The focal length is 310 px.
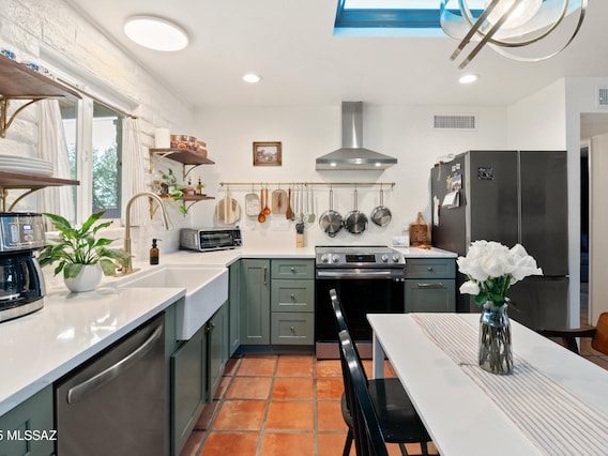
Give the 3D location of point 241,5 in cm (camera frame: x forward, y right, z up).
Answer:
(172, -34, 122)

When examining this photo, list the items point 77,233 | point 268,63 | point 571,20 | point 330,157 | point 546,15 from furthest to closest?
point 330,157, point 268,63, point 571,20, point 77,233, point 546,15

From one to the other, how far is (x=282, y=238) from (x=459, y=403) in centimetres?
271

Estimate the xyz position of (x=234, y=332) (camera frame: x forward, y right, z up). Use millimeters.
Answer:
(2590, -567, -859)

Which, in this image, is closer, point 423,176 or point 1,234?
point 1,234

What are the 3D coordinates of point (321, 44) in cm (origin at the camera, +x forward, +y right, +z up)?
(210, 12, 123)

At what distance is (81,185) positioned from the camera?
186 cm

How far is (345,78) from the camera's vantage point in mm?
2647

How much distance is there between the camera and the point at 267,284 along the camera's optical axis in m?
2.75

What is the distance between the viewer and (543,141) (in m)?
2.82

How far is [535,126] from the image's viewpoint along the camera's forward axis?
115 inches

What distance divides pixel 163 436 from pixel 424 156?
10.6 ft

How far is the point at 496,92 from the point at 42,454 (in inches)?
147

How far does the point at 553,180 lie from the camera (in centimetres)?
249

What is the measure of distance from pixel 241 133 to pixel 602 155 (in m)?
3.90

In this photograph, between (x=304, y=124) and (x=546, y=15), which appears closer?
(x=546, y=15)

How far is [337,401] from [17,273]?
188 cm

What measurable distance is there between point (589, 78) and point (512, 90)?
54 cm

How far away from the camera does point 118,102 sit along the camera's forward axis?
2.16 meters

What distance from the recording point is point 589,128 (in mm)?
3062

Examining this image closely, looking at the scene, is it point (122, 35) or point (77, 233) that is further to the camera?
point (122, 35)

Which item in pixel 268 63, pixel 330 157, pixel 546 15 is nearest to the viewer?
pixel 546 15

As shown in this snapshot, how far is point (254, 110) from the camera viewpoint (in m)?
3.36
